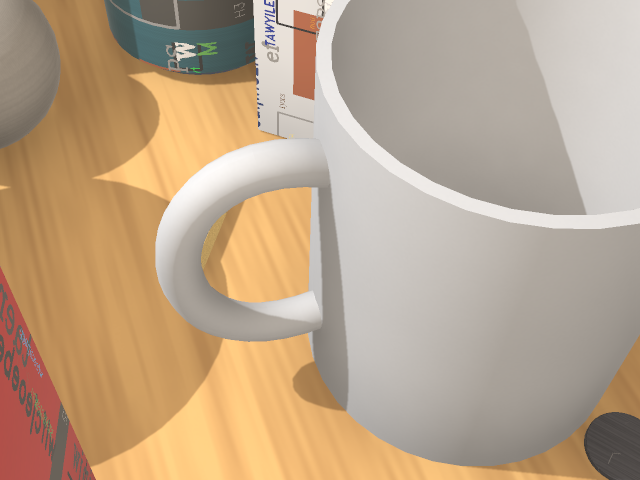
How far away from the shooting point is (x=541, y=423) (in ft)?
0.659

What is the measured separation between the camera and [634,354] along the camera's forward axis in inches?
9.37

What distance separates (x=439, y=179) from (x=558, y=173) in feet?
0.115

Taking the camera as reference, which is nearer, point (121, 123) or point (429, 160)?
point (429, 160)

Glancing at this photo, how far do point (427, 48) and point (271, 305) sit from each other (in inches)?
2.94

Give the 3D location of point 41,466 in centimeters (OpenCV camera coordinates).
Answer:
(-5.3, 4.3, 16.1)

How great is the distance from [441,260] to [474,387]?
42mm

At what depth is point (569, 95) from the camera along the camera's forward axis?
21.8 cm

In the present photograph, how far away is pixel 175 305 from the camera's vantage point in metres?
0.192

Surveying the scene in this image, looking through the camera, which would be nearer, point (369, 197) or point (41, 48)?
point (369, 197)

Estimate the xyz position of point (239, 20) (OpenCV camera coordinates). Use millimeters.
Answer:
(-27, -73, 284)

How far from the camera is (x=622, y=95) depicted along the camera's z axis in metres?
0.206

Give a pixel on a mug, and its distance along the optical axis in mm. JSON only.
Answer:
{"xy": [431, 264], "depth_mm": 158}

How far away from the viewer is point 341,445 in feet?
0.717

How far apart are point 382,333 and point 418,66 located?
0.237ft

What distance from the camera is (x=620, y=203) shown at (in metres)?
0.221

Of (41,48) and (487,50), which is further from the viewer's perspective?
(41,48)

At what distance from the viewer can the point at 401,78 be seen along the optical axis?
8.49 inches
